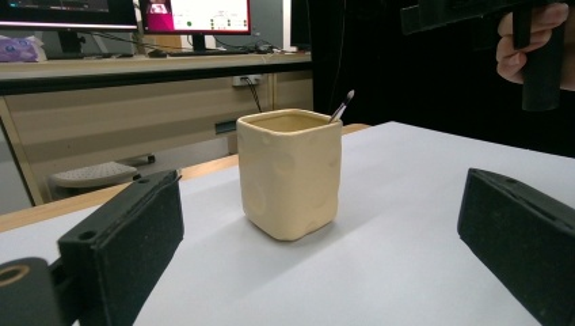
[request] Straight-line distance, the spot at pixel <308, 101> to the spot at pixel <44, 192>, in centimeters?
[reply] The straight-line distance between the spot at pixel <308, 101> and the spot at pixel <44, 192> is 140.2 cm.
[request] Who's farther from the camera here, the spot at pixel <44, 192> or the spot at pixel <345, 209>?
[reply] Comparing the spot at pixel <44, 192> with the spot at pixel <345, 209>, the object at greater depth is the spot at pixel <44, 192>.
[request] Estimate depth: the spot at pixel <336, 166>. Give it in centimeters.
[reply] The spot at pixel <336, 166> lies at roughly 28.1 cm from the camera.
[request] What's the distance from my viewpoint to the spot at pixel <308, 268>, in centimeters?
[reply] The spot at pixel <308, 268> appears at a camera distance of 24.9 cm.
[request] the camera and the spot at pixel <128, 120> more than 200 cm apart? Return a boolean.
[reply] false
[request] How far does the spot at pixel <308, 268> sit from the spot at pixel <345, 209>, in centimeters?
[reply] Taking depth into account, the spot at pixel <345, 209> and the spot at pixel <308, 268> are 10.5 cm apart.
